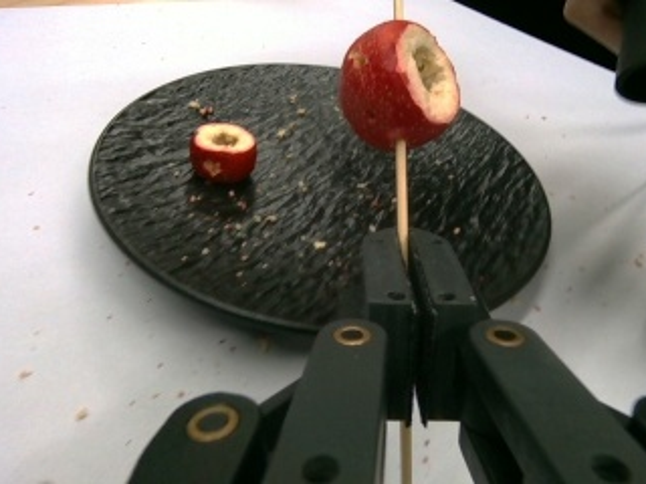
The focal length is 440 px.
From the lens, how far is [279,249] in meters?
0.175

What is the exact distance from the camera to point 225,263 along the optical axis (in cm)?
16.0

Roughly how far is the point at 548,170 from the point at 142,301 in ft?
0.805

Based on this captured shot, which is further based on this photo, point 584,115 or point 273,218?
point 584,115

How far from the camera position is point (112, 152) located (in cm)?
19.3

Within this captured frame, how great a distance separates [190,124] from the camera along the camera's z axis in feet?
0.753

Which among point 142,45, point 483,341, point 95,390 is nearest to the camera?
point 483,341

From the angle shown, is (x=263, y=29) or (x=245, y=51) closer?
(x=245, y=51)

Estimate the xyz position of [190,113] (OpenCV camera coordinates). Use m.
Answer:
(-0.069, -0.067, 0.233)

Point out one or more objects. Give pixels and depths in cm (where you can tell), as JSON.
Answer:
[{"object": "black round plate", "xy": [172, 236], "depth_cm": 16.5}, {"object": "thin wooden skewer", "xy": [400, 192]}]

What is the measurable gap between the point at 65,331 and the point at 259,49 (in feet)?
0.908

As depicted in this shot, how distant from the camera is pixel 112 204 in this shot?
16.8cm

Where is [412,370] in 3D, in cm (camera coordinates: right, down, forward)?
(1.7, 2.4, 8.1)

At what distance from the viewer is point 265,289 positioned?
0.494 ft

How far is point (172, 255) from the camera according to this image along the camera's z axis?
0.155 m

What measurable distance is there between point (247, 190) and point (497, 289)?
11.6 centimetres

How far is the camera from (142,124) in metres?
0.215

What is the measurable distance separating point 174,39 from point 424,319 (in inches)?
13.48
